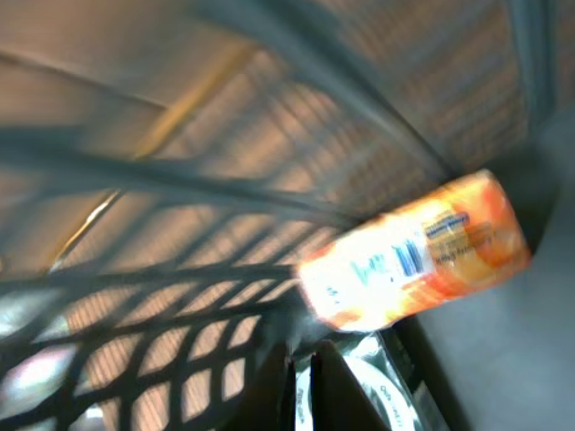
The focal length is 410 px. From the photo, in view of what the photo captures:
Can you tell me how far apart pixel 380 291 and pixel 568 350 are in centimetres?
8.1

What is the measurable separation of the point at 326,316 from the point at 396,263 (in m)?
0.03

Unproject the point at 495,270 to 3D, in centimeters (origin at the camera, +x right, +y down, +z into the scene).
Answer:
(6.8, 1.8, 13.0)

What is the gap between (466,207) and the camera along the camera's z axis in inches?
5.26

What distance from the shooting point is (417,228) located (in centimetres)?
13.6

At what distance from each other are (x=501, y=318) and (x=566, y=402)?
3.7cm

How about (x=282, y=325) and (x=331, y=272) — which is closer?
(x=331, y=272)

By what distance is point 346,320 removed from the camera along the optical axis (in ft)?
0.48

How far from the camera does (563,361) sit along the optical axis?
0.500 ft

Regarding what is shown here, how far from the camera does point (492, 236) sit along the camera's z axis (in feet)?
0.42

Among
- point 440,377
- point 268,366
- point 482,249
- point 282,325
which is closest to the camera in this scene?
point 268,366

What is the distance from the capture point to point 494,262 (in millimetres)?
129

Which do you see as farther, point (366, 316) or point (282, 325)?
point (282, 325)

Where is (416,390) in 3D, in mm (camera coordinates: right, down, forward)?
(53, 72, 166)

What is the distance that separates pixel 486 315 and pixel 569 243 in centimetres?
4.3

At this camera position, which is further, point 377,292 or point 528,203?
point 528,203

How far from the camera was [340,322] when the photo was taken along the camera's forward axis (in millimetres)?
147

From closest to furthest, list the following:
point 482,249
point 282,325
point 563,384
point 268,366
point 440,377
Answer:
1. point 268,366
2. point 482,249
3. point 563,384
4. point 440,377
5. point 282,325

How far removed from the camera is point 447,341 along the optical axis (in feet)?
0.57

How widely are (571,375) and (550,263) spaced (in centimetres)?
4.3

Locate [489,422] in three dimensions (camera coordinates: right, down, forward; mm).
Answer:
(83, 85, 163)

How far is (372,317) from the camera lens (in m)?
0.14

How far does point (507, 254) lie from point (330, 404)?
91mm
